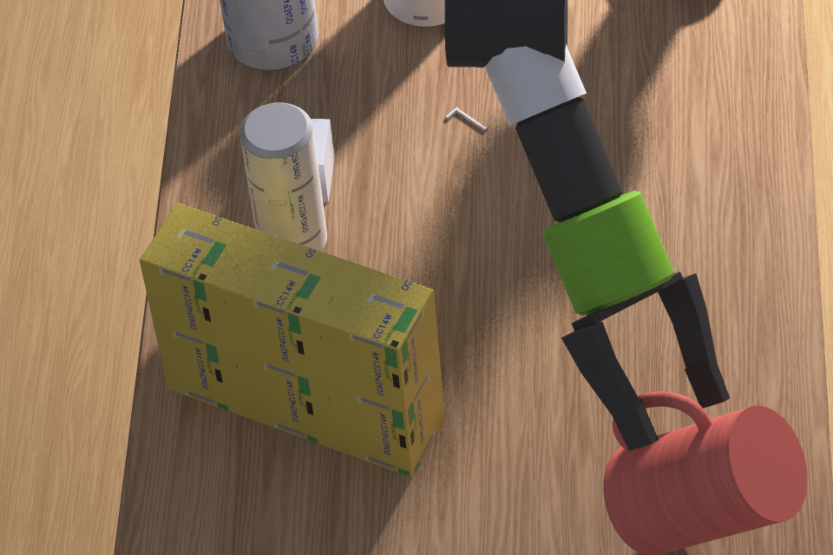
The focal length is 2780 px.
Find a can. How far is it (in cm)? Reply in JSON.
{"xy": [284, 174], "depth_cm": 200.6}
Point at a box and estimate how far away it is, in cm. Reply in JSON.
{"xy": [296, 338], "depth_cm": 189.7}
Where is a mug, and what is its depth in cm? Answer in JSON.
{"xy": [705, 478], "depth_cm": 182.1}
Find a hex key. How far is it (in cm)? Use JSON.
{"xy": [466, 117], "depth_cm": 217.3}
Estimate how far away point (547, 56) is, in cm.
183.9
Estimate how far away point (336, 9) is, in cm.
225.6
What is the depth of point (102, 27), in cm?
316.0
